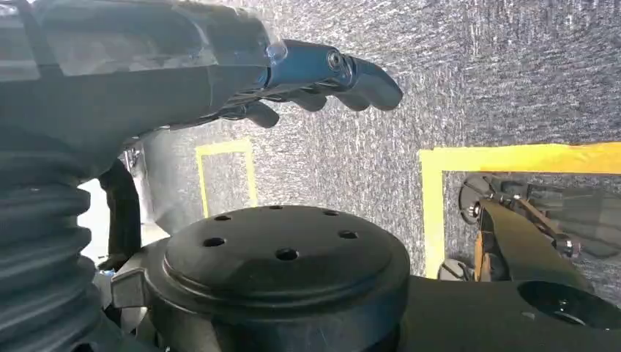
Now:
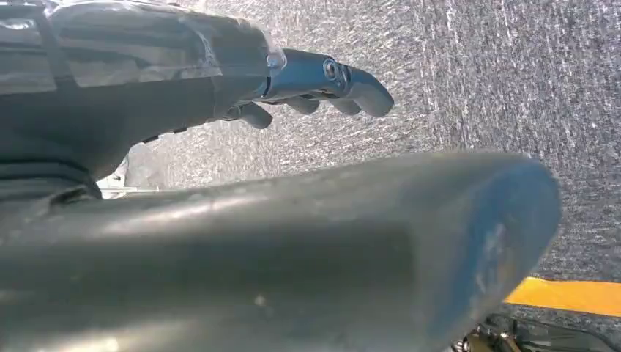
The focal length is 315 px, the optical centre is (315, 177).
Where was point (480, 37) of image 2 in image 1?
out of view
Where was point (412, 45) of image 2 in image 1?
out of view
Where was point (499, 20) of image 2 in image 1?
out of view
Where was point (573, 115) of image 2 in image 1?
out of view
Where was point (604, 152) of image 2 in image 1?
out of view
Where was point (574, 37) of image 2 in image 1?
out of view
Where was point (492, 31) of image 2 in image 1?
out of view
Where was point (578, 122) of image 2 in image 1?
out of view
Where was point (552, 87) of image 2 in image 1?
out of view
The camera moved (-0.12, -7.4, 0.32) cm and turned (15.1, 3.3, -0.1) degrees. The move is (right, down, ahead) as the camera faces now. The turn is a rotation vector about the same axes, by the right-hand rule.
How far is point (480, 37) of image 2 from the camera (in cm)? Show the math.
Match in image 1: out of view, so can't triangulate
Depth by eye ≈ 52.9 cm
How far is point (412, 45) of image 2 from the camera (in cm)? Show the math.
Match in image 1: out of view, so can't triangulate
Depth by eye ≈ 62.0 cm
